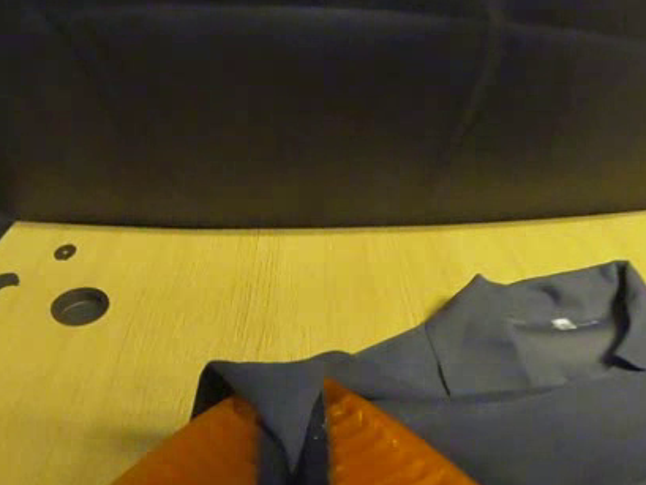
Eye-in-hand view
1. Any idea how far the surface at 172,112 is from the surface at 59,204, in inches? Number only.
7.6
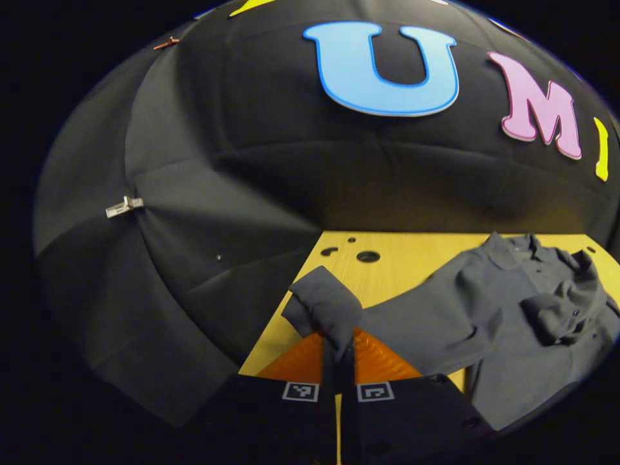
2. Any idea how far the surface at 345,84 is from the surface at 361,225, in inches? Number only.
15.6
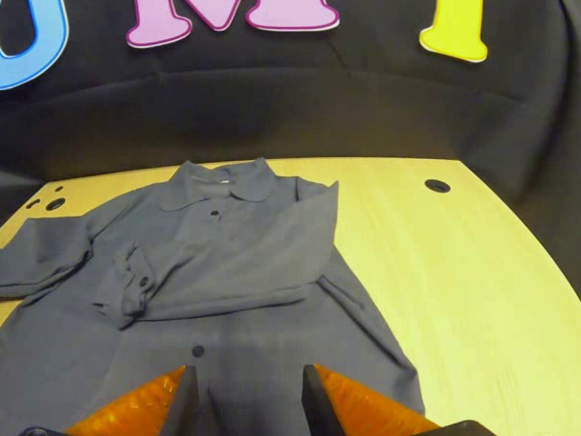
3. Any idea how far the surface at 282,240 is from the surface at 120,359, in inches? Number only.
9.6
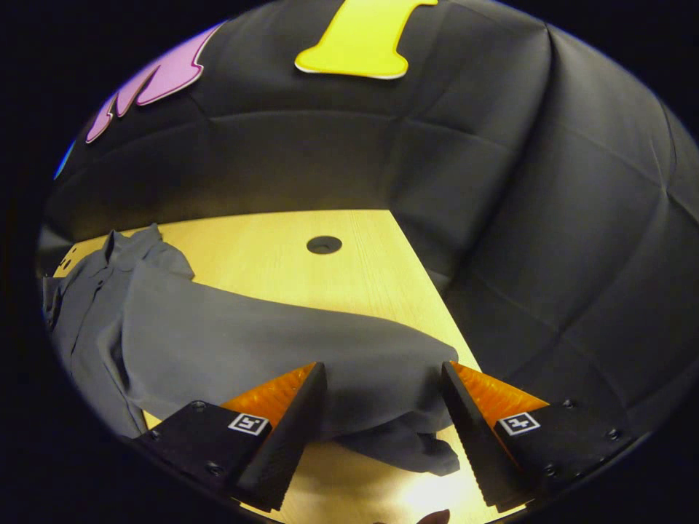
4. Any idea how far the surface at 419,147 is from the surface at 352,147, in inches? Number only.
4.4
